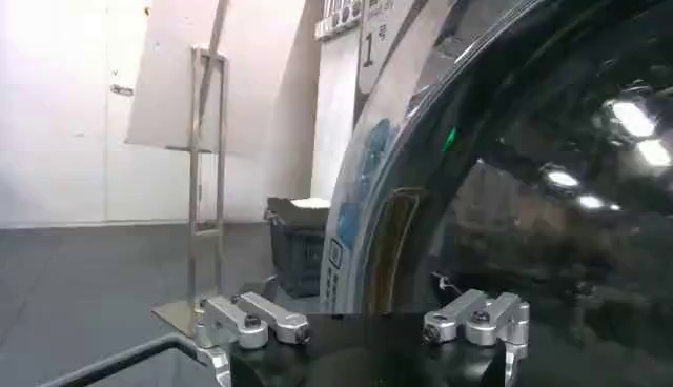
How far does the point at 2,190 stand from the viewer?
2.77 metres

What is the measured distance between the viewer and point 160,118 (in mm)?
1256

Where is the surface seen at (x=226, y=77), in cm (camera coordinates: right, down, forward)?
(-45.5, -49.0, 138.5)

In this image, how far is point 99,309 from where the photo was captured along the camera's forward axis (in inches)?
57.91

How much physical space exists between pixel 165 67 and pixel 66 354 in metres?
1.01

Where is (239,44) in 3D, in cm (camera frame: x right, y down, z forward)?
(-39.9, -61.2, 136.5)

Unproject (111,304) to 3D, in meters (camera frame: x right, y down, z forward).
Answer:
(-1.021, 0.464, 1.540)

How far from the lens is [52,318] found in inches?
53.67

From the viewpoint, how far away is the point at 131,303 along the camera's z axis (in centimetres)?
157.0

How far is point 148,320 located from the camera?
4.669 feet

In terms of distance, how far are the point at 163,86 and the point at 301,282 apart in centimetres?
114.6

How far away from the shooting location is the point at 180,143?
136.0 cm

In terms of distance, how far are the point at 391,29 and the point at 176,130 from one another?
1229 millimetres

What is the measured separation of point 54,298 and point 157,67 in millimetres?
1175

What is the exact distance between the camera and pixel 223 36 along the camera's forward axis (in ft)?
4.29

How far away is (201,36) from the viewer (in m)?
1.23
